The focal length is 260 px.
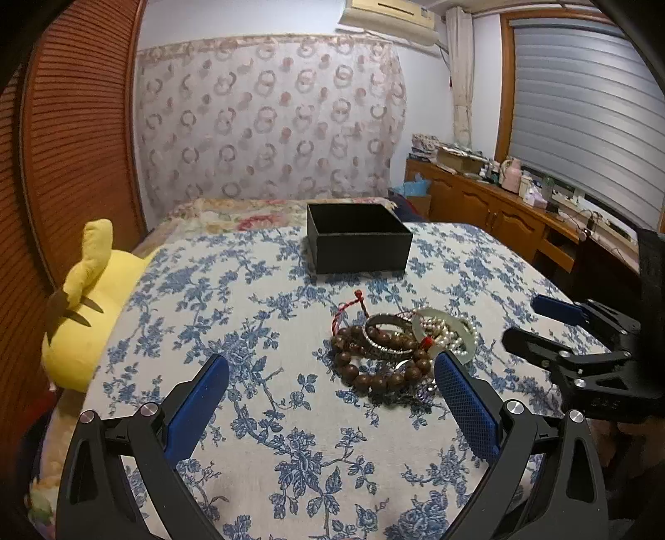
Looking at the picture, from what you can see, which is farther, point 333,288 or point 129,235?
point 129,235

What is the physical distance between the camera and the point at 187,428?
0.07 metres

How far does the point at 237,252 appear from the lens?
1.229 feet

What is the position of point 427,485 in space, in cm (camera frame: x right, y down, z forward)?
(6.6, 14.0, 12.6)

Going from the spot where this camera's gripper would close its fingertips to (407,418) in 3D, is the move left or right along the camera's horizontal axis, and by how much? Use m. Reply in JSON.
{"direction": "right", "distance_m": 0.059}

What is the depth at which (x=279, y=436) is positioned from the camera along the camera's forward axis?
0.16 metres

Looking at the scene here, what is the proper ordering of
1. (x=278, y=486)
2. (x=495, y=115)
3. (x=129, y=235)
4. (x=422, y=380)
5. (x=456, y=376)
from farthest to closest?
(x=495, y=115) > (x=129, y=235) > (x=422, y=380) > (x=278, y=486) > (x=456, y=376)

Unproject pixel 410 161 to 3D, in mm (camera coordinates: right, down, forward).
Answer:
(728, -1138, 2124)

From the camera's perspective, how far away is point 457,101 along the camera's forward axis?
1.63 m

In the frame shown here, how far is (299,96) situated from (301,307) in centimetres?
206.6

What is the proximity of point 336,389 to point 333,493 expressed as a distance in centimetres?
8.8

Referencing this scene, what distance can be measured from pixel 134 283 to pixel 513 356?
716 millimetres

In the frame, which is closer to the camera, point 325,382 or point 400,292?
point 325,382

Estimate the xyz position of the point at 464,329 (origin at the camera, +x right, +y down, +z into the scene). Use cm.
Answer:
(14.1, 5.0, 24.3)

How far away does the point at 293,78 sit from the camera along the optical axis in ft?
5.07

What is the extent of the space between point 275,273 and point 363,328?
15.8 centimetres

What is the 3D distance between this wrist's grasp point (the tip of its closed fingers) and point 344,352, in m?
0.09

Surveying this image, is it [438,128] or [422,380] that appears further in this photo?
[438,128]

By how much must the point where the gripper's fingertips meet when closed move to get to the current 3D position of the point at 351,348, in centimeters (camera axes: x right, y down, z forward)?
(1.8, 2.5, 9.7)

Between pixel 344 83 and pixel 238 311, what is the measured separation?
2189 millimetres

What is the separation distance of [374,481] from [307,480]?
45 millimetres

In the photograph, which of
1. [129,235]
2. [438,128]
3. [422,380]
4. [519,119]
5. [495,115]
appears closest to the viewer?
[422,380]

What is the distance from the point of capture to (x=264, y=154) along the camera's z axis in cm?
185.6

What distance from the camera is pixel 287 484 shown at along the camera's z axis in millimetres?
128

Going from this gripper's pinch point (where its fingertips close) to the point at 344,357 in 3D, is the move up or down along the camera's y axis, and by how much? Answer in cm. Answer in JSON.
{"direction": "down", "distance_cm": 2.8}

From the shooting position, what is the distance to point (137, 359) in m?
0.19

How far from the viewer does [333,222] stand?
0.42 metres
